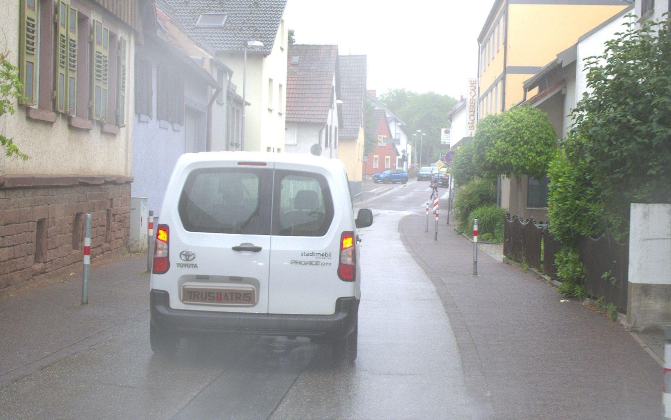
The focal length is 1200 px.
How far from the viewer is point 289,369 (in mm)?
9672

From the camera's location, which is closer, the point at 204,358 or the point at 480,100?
the point at 204,358

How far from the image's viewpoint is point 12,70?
12.6 metres

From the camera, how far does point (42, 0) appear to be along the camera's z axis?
14.6 metres

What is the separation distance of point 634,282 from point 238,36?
118 feet

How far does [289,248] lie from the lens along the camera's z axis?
957 centimetres

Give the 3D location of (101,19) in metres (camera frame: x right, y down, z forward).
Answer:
(-3.55, -2.83, 18.31)

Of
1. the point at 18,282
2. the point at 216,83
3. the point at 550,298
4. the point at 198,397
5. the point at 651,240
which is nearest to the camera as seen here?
the point at 198,397

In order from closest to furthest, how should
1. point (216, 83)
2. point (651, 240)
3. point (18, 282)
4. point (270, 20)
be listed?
point (651, 240) → point (18, 282) → point (216, 83) → point (270, 20)

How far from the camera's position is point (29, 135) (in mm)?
14463

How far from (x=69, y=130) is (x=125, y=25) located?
430cm

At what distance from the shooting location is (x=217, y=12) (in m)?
50.0

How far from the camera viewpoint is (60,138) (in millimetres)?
16013

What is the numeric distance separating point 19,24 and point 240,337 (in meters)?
6.07

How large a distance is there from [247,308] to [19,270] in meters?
5.36

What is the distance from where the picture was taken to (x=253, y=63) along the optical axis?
47.0 m

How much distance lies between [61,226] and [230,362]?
21.9 feet

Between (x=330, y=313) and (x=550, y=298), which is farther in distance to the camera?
(x=550, y=298)

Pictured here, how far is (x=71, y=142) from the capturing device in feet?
54.5

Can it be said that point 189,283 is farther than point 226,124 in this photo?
No

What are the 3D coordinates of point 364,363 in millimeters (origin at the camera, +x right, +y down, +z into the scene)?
(249, 1260, 9615)

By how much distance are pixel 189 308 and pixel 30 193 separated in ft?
18.0

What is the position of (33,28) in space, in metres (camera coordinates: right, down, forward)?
(-3.56, -2.10, 14.25)
